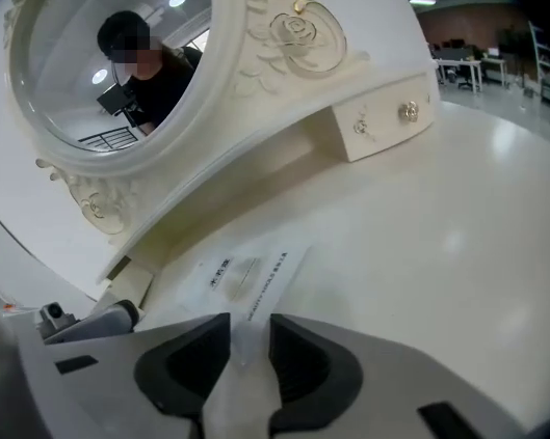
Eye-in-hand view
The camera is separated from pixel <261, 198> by 0.236 m.
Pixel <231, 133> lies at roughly 0.245 m from the camera.
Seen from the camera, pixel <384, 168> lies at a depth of 0.150 m.
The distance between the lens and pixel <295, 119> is 0.155 m.
